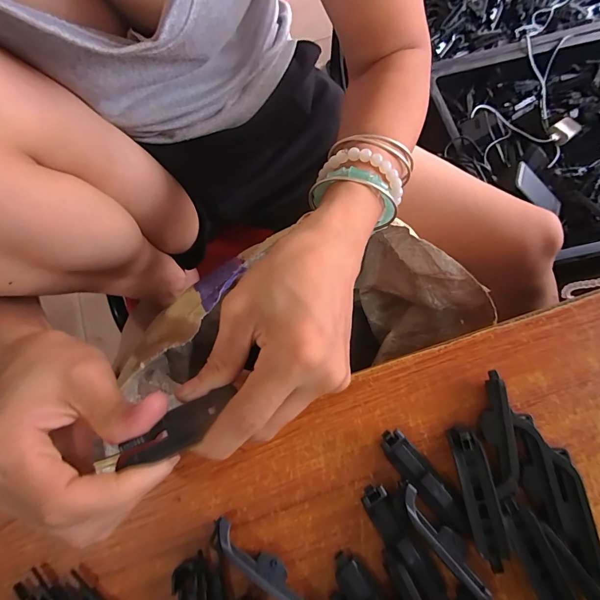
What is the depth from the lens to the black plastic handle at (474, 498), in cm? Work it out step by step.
Edges: (461, 426), (500, 572)
True size across the view ≈ 9.3 cm
Size in pixels = √((500 − 461)² + (572 − 426)²) = 151 px
Focal length ≈ 350 px
Distance = focal length × true size / size in pixels = 350 × 9.3 / 151 = 21.6 cm
